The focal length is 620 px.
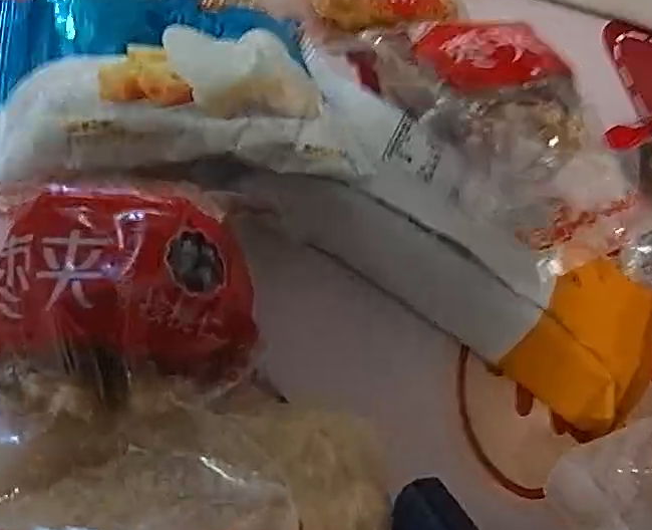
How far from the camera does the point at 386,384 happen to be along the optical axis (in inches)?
5.45

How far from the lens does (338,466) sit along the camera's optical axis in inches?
4.00

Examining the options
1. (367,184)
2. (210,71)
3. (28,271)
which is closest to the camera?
(28,271)

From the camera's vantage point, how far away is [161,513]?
8.2cm

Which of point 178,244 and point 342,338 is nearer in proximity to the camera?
point 178,244

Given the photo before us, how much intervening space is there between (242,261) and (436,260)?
0.051 metres

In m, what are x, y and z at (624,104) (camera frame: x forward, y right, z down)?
(0.207, 0.115, -0.059)

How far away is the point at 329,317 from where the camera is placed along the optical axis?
5.54 inches

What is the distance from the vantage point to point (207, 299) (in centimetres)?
9.3

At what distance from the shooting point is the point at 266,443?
96 millimetres

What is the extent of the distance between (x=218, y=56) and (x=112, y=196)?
36mm

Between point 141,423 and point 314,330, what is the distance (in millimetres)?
56

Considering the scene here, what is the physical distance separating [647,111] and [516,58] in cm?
11.3

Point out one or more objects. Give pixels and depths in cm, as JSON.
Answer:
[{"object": "blue pack", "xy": [134, 75], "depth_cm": 10.1}, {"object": "red pack", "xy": [115, 287], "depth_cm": 8.6}]

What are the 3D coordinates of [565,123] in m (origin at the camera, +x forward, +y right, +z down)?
(0.131, 0.056, -0.032)

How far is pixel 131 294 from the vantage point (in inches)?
3.40

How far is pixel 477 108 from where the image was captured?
12.9cm

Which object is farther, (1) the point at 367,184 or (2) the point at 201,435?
(1) the point at 367,184
